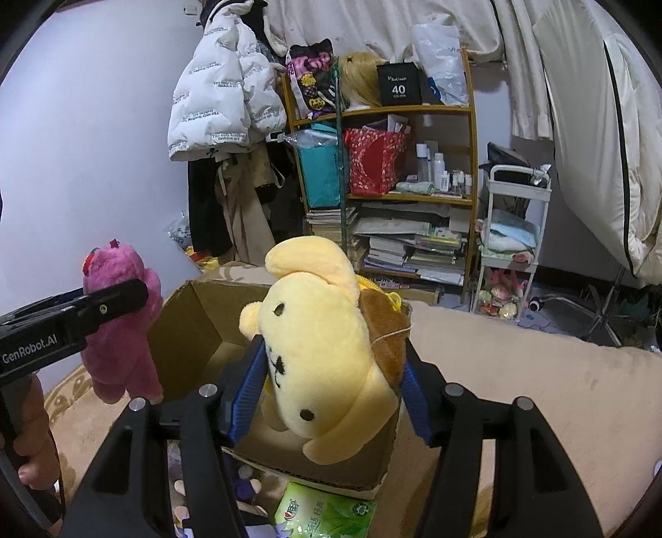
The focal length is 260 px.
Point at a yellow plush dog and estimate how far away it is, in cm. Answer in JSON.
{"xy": [319, 352], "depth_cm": 9.8}
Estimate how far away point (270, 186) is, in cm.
109.9
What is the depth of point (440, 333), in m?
0.315
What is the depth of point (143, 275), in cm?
13.8
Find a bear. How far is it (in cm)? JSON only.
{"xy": [120, 331], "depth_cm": 11.7}
